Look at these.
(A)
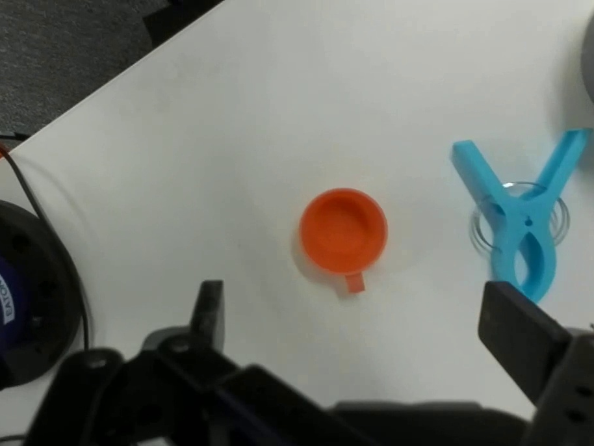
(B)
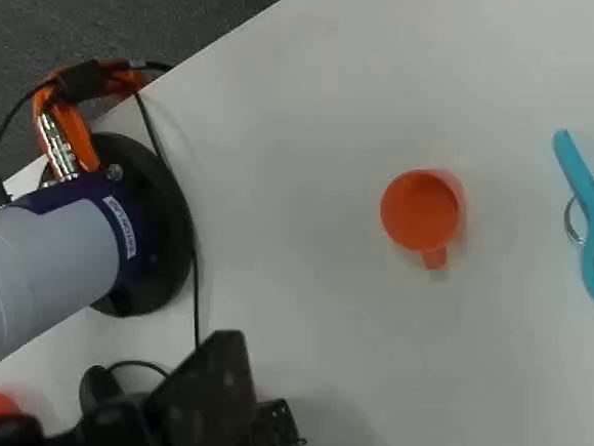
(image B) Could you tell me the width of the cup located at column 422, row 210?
2 inches
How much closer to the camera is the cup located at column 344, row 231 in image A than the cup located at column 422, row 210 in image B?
7 inches
